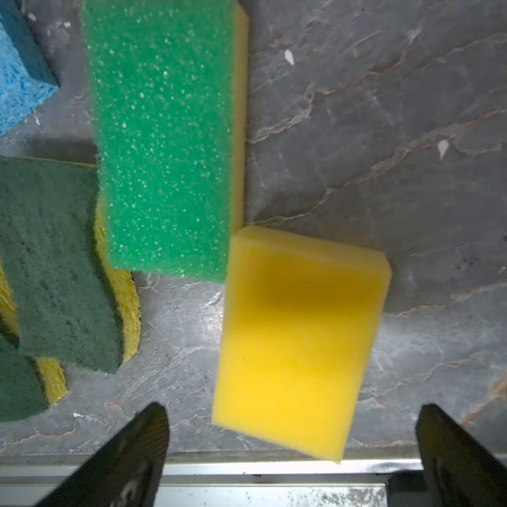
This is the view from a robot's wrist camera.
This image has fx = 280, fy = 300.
> Tell me whether the green sponge seen at 39,196 is left or right of the end effector.
left
> In this wrist-cam shot, is the scourer seen at 166,50 on the left or the right side of the fingers?
left
> How much does the wrist need to advance for the fingertips to be even with the scourer seen at 166,50? Roughly is fine.
8 cm
> For alignment with the yellow block seen at 307,289, how should the TCP move across and up or down in its own frame? Roughly is fine.
right by 1 cm, then up by 2 cm
> Would moving the gripper 6 cm in its pointing direction leave it still before the green sponge seen at 39,196?
yes
> How far is it, along the gripper's heading, from the fingertips to the yellow block seen at 307,289? Roughly is fine.
4 cm
